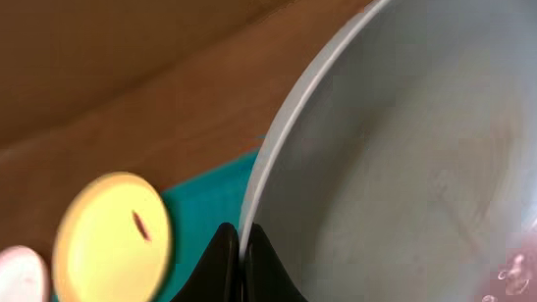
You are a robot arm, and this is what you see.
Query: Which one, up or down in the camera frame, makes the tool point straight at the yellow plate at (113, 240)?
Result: Shift down, then it points at the yellow plate.
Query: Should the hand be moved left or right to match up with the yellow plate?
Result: left
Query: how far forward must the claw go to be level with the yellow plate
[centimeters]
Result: 24.5 cm from the fingertips.
